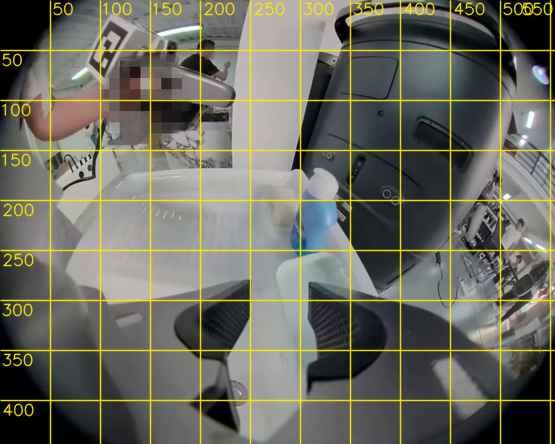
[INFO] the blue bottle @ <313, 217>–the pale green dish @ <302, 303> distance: 4.0 inches.
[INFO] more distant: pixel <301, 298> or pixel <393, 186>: Pixel <393, 186>.
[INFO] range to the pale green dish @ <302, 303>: 5.4 inches.
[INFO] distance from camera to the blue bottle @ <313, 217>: 5.1 inches.
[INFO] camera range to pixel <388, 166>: 9.4 inches.
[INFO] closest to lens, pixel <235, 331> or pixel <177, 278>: Pixel <235, 331>.
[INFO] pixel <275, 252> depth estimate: 7.4 inches.
